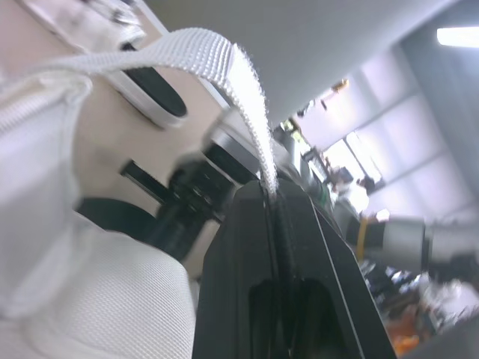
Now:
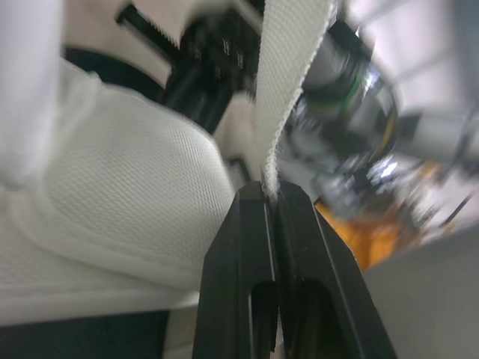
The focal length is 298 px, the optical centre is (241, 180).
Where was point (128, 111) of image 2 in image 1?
[112, 246]
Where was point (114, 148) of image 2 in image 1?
[96, 277]
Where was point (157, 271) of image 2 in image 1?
out of view
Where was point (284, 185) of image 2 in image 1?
on the gripper
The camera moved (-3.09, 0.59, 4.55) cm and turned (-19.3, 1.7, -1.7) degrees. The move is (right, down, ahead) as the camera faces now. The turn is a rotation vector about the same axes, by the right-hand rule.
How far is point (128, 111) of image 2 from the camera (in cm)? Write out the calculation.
Same point in image 1: (112, 246)
Lens distortion: small
With the camera's turn undone = (112, 246) rotated by (19.3, -1.7, 1.7) degrees = (103, 141)
Parallax in y = 141 - 111 = 30 px
Pixels from centre = 141 - 180 = -39 px
Depth = (focal length * move down - pixels from centre * move ahead) / parallax = (298 * 0.59 - (-39) * 4.55) / 30 = (175.82 - (-177.45)) / 30 = 353.27 / 30 = 11.8 cm
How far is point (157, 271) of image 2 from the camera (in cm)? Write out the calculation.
Same point in image 1: out of view, so can't triangulate
Depth by eye ≈ 7.8 cm
